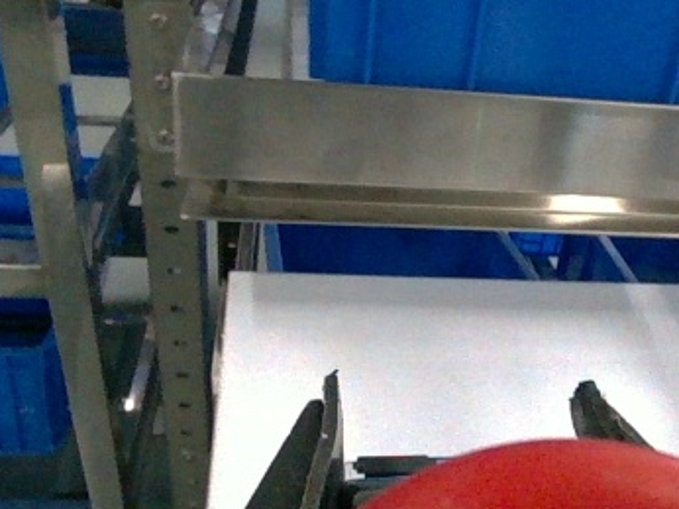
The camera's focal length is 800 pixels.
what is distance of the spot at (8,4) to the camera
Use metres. 0.571
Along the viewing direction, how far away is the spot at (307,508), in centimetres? 8.2
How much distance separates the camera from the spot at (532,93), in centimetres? 51.1
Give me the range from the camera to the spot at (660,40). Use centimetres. 48.8
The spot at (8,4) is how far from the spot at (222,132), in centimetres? 19.6
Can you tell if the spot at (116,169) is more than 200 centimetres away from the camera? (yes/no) No.
